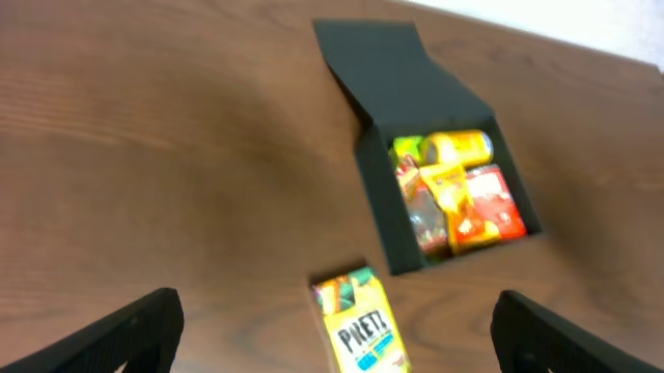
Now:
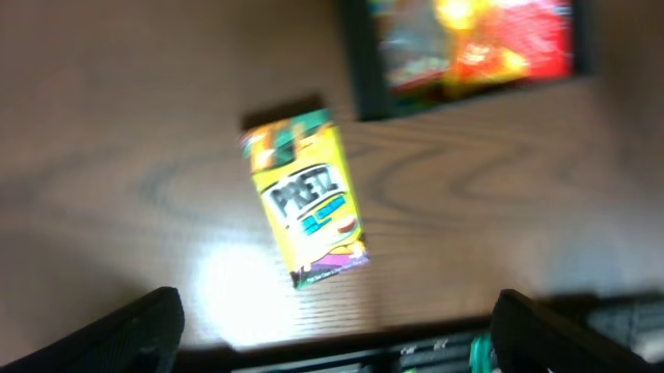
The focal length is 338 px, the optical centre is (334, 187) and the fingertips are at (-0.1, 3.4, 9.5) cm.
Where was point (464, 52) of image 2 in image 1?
[458, 224]
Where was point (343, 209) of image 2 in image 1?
[393, 345]
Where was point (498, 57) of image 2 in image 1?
[479, 226]
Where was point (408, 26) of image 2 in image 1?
[419, 209]
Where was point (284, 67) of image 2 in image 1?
[337, 239]
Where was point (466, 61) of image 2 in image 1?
[460, 230]
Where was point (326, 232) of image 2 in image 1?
[382, 365]
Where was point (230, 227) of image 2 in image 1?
[301, 369]
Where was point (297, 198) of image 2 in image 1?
[359, 336]
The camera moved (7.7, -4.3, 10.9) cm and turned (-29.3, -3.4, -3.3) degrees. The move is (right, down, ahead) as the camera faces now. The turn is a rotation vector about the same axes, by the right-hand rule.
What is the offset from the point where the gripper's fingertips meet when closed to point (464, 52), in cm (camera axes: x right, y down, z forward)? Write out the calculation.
In image 1: (458, 224)
Lens distortion: small
With the camera's turn undone = (458, 224) rotated by (29.3, 3.4, 3.3) degrees = (495, 51)
Parallax in x = 495 - 464 = 31 px
Pixels from centre = 495 - 334 = 161 px
Depth = (focal length * move right - pixels from centre * move ahead) / parallax = (338 * 7.7 - 161 * 10.9) / 31 = (2602.6 - 1754.9) / 31 = 847.7 / 31 = 27.3 cm
Right of the camera: about 10.6 cm
Down from the camera: about -11.1 cm
Offset = (right, down, depth) - fingertips = (10.6, -11.1, 27.3) - (-0.1, 3.4, 9.5) = (10.7, -14.5, 17.8) cm
Would closing now pinch that exact spot? no
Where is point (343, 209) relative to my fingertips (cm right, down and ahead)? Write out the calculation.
In image 1: (393, 345)
Lens distortion: small
With the camera's turn undone = (393, 345) rotated by (29.3, 3.4, 3.3) degrees = (404, 166)
Parallax in x = 404 - 343 = 61 px
Pixels from centre = 404 - 334 = 70 px
Depth = (focal length * move right - pixels from centre * move ahead) / parallax = (338 * 7.7 - 70 * 10.9) / 61 = (2602.6 - 763) / 61 = 1839.6 / 61 = 30.2 cm
Right of the camera = (x - centre x) * depth / focal length = (343 - 334) * 30.2 / 338 = 0.8 cm
Down from the camera = (y - centre y) * depth / focal length = (209 - 187) * 30.2 / 338 = 2.0 cm
Offset = (right, down, depth) - fingertips = (0.8, 2.0, 30.2) - (-0.1, 3.4, 9.5) = (0.9, -1.4, 20.7) cm
Would closing now pinch that exact spot? no
